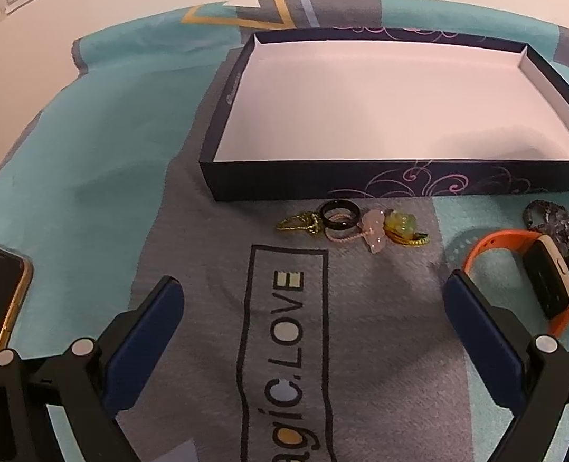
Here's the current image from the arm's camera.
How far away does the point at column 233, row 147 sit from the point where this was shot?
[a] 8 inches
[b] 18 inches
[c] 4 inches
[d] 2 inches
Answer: [a]
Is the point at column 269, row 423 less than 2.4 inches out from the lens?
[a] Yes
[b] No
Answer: [b]
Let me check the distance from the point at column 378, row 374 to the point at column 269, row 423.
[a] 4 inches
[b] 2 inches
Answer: [b]
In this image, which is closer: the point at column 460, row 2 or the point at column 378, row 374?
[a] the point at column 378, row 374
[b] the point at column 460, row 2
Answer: [a]
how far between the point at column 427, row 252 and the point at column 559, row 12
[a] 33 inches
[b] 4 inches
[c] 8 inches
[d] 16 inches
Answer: [d]
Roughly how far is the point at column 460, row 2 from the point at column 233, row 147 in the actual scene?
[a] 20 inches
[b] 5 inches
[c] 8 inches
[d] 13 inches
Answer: [d]
